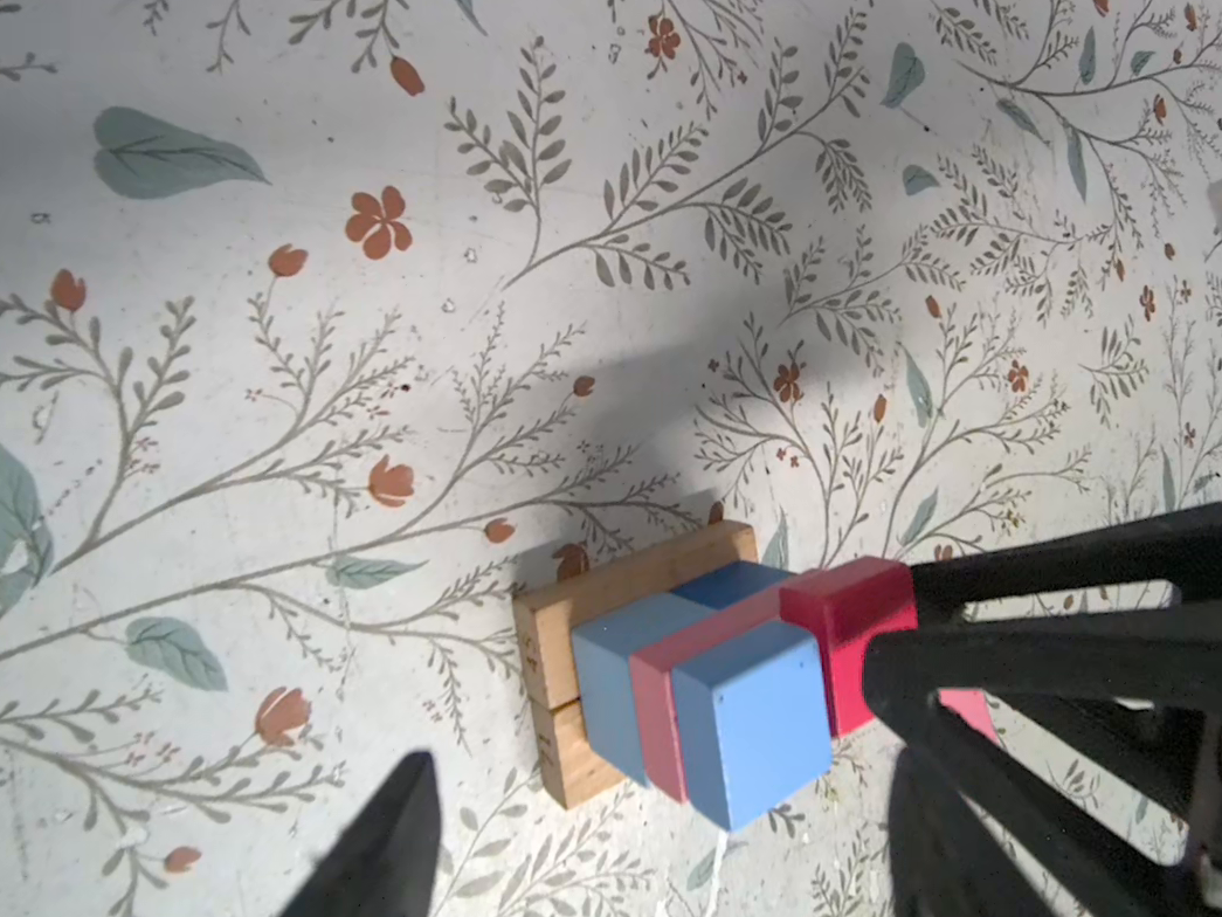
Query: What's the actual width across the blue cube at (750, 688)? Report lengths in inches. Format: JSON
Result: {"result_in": 1.3}
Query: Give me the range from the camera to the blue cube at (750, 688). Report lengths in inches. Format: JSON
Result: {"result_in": 6.4}
